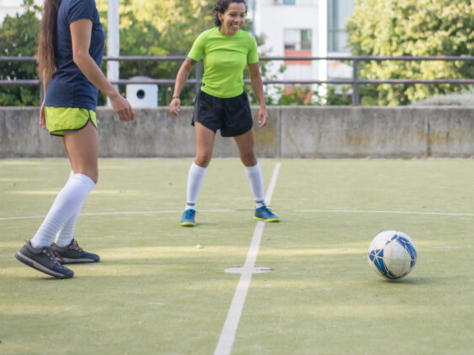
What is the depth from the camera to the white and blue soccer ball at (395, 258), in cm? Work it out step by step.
Edges: (367, 255), (417, 255)
Real size parallel to the image plane ≈ 29.6 cm
Size in pixels = 417 - 367 = 50 px
Focal length ≈ 980 px
Depth = focal length * real size / size in pixels = 980 * 29.6 / 50 = 580.2 cm
